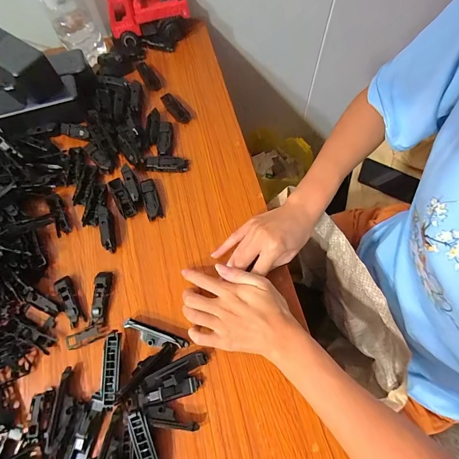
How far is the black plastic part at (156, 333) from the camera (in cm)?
33.6
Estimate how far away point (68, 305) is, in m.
0.349
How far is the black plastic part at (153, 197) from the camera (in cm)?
40.6
